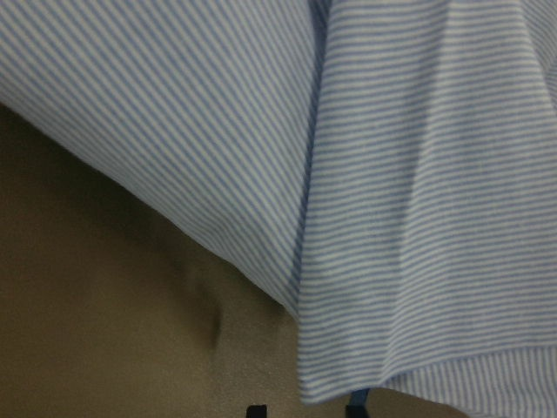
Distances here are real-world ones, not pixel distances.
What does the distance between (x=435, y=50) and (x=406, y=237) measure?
2.55 inches

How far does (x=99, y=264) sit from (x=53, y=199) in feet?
0.09

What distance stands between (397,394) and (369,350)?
76 millimetres

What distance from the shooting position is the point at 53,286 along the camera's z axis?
0.14 meters

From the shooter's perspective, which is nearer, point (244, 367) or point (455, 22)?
point (455, 22)

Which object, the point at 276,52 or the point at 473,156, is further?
the point at 473,156

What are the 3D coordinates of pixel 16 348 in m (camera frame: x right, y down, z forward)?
(-0.094, 0.049, 0.143)

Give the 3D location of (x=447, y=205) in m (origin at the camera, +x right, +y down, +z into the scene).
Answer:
(0.062, -0.002, 0.149)

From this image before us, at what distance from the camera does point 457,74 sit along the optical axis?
14.0cm

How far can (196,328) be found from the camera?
166 mm

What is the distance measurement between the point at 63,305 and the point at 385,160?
12.6 cm

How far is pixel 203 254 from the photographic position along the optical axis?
163mm

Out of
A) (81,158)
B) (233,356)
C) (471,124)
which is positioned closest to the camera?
(81,158)

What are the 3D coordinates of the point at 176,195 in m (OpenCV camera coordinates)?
(-0.032, -0.005, 0.126)

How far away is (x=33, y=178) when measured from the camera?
13.7cm

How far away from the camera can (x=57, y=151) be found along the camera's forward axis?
5.48 inches

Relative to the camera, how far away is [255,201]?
12.9 centimetres

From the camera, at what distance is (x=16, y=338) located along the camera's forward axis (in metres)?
0.14

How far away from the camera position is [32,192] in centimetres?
13.8

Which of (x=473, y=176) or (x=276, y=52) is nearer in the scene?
(x=276, y=52)

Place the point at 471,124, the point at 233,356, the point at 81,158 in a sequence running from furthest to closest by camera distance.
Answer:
the point at 233,356
the point at 471,124
the point at 81,158

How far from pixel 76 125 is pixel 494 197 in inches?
5.54

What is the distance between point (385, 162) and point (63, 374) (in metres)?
0.14
